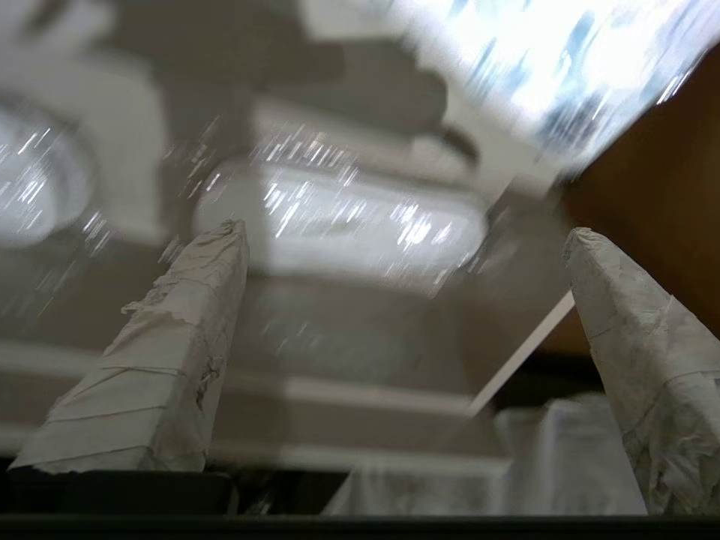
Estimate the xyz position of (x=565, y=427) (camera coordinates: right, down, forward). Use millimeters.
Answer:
(455, 348, 1051)

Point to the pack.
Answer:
[562, 60]

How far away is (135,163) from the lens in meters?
0.42

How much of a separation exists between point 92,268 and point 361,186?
252mm

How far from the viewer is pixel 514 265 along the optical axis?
43.2cm

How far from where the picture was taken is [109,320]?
408 mm

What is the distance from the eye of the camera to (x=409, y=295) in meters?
0.56

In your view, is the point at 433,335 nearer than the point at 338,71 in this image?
No

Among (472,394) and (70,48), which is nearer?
(70,48)

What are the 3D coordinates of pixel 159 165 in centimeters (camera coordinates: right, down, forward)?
(-17.4, -9.1, 42.1)

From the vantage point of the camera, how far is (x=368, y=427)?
0.43 metres

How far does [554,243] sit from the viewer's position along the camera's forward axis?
0.39 meters

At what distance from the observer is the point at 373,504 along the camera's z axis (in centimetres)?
86.1

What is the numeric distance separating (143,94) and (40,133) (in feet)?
0.27

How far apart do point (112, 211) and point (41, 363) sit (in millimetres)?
147

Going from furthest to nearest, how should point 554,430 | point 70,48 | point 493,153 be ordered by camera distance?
point 554,430
point 493,153
point 70,48

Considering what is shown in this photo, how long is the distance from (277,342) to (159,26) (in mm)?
276

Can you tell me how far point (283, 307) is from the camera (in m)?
0.49
